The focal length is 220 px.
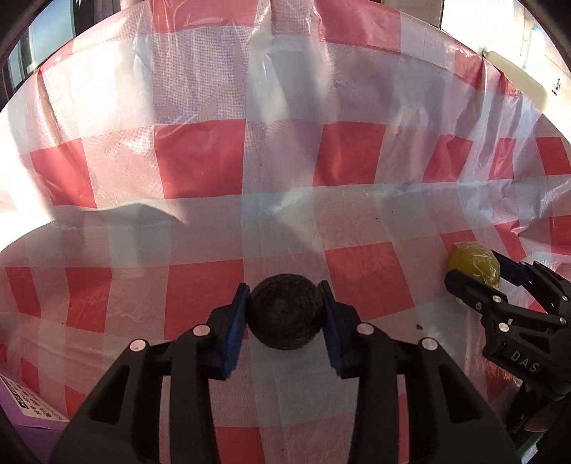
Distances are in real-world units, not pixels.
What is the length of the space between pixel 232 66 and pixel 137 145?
0.072 m

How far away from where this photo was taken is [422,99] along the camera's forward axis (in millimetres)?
118

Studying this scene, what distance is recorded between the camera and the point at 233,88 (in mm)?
98

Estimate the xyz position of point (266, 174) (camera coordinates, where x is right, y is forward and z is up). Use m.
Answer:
(-0.012, 0.145, 0.041)

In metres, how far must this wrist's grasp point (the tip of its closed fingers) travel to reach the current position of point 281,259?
0.027

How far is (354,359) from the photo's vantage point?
0.066 meters

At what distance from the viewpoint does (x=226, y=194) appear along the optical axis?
0.148 metres

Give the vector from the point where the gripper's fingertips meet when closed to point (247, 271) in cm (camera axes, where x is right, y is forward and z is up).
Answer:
(-2.5, 1.5, 1.1)

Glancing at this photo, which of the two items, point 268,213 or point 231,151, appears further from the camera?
point 268,213

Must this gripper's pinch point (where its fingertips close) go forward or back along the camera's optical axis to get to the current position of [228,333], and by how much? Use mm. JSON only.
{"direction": "back", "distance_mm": 54}

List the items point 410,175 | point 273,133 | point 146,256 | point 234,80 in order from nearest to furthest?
point 234,80 < point 273,133 < point 146,256 < point 410,175

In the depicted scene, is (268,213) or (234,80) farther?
(268,213)

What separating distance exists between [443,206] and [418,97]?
11.4 centimetres

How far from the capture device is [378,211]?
0.176 meters

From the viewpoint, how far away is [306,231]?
0.539ft

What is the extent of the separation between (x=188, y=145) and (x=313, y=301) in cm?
11.2

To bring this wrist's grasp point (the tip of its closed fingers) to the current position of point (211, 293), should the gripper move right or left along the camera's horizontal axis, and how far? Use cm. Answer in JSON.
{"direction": "left", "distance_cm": 4.8}

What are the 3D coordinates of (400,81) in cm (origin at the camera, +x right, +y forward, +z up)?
(7.9, 10.8, 10.5)

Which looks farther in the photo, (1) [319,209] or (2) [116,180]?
(1) [319,209]

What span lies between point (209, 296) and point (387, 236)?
0.459ft

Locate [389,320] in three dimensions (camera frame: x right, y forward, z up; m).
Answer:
(0.069, 0.125, -0.056)

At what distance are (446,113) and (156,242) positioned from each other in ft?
0.847

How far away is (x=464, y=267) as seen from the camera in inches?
4.94

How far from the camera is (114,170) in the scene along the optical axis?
10.8cm

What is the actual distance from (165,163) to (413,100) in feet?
0.585

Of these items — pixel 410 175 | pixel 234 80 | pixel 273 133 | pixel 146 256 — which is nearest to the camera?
pixel 234 80

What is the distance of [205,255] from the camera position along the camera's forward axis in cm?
15.1
